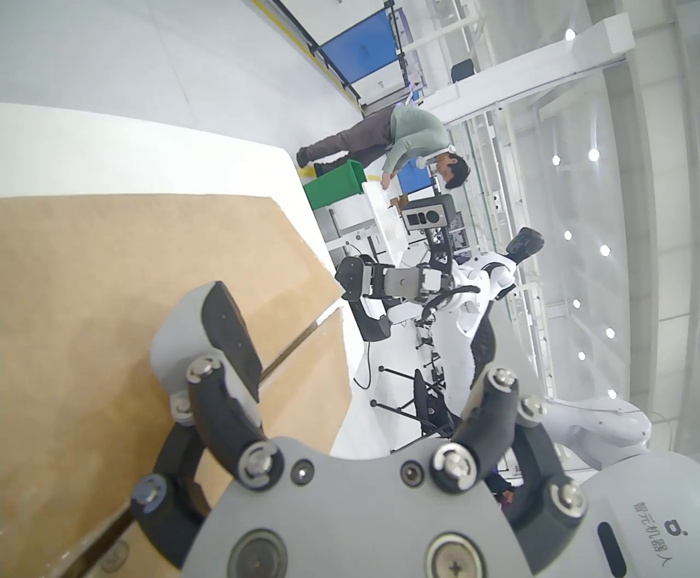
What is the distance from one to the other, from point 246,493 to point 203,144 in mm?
484

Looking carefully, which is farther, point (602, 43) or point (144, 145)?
point (602, 43)

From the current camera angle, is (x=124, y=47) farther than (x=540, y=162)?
No

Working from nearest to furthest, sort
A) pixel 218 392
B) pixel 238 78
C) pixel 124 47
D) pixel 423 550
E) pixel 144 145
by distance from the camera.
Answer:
pixel 423 550 < pixel 218 392 < pixel 144 145 < pixel 124 47 < pixel 238 78

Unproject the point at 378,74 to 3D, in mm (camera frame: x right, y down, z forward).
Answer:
(333, -3485, 4101)

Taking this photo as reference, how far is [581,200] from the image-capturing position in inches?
179.74

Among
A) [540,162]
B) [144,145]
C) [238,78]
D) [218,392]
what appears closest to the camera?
[218,392]

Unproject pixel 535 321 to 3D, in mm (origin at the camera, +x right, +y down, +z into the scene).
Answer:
(3867, 702, 5588)

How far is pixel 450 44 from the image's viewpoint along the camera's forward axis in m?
4.415

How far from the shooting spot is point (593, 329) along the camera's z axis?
5205 millimetres

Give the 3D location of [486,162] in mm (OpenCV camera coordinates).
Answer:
(2702, -2630, 5353)

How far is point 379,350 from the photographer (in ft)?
10.076

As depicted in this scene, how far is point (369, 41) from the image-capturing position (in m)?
3.306

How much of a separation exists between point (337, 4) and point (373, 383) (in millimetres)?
4010

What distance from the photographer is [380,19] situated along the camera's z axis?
2952mm

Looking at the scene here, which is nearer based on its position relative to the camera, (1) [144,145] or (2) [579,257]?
(1) [144,145]

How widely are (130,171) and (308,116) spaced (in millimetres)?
2818

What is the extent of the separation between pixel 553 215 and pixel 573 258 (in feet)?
3.241

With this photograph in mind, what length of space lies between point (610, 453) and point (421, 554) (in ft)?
2.076

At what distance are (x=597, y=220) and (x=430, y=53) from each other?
427.0cm

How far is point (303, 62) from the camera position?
9.077 feet

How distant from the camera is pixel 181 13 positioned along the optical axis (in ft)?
4.161

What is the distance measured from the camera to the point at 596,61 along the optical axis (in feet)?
9.869
